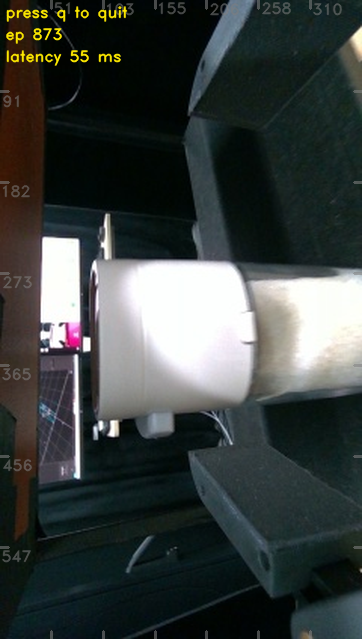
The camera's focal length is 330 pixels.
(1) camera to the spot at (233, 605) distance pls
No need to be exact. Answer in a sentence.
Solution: The spot at (233, 605) lies at roughly 3 feet from the camera.
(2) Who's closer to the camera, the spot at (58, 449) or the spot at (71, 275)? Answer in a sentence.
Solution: Between the spot at (58, 449) and the spot at (71, 275), the lens is nearest to the spot at (58, 449).
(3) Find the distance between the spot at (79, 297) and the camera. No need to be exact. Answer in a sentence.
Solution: The range from the camera to the spot at (79, 297) is 6 feet.
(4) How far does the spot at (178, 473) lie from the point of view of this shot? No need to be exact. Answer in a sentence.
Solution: From the look of it, the spot at (178, 473) is 6 feet from the camera.
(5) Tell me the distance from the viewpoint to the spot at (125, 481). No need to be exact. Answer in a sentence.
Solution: The spot at (125, 481) has a depth from the camera of 6 feet.
